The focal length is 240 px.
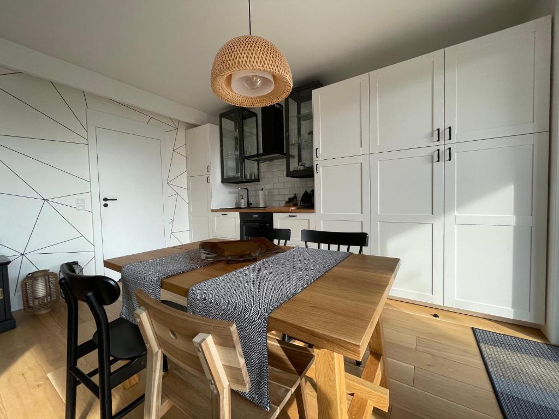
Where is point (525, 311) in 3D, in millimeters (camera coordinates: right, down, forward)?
(1840, 760, 1776)

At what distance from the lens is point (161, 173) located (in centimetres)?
362

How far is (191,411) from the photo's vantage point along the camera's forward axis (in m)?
0.73

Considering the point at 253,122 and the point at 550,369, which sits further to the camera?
the point at 253,122

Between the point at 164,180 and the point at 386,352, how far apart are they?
353 cm

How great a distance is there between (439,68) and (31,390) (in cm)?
355

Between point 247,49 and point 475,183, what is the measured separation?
197cm

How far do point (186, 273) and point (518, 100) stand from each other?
2.50m

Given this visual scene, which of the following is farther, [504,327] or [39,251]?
[39,251]

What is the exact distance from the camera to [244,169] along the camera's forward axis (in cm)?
367

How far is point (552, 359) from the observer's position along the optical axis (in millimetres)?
1463

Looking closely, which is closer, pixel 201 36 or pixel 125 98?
pixel 201 36

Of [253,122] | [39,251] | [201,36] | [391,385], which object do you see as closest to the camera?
[391,385]

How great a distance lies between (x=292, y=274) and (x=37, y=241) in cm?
306

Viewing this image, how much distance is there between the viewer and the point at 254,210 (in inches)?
124

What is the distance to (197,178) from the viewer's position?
151 inches

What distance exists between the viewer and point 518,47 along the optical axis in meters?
1.72

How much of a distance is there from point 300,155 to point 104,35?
7.17ft

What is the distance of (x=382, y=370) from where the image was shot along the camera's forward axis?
1.21 metres

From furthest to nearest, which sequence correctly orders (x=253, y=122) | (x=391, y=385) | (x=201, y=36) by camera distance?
(x=253, y=122)
(x=201, y=36)
(x=391, y=385)

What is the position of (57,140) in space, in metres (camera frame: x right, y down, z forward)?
(-2.48, -0.77, 2.65)

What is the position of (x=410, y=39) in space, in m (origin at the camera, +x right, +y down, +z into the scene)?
(1.24, -1.61, 2.25)

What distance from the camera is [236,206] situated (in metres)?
4.15
